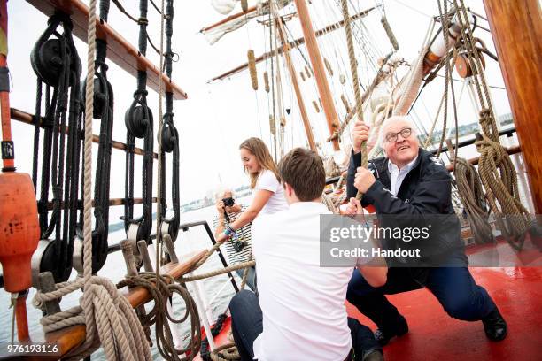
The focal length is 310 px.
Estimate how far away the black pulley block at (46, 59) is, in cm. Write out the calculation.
Edge pixels: (51, 38), (51, 86)
Real size ≈ 18.9 cm
Apparent size = 86 - 38 = 48 px
Depth = focal length * real size / apparent size = 310 * 18.9 / 48 = 122.1 cm
